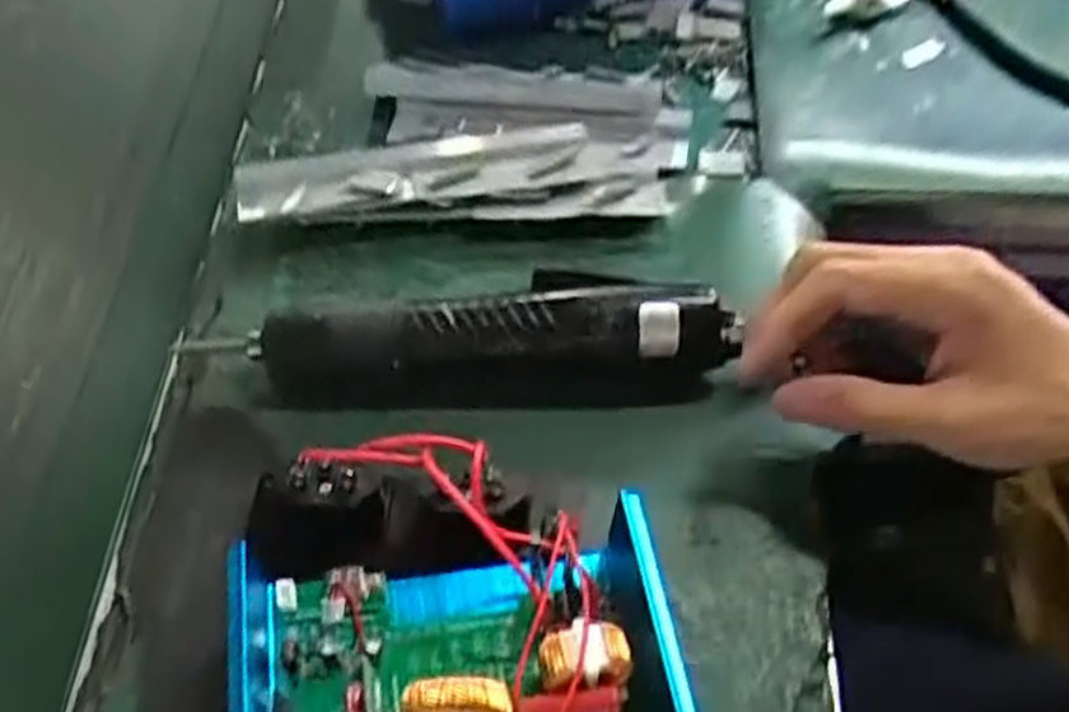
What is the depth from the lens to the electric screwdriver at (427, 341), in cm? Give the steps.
Opposite edges: (180, 344), (740, 341)
Actual size across the view ≈ 24.1 cm
Size in the image = √((740 − 180)² + (344 − 341)²) = 560 px
Focal length ≈ 1000 px
Distance from the camera = focal length × actual size ÷ size in the image = 1000 × 24.1 ÷ 560 = 43.0 cm
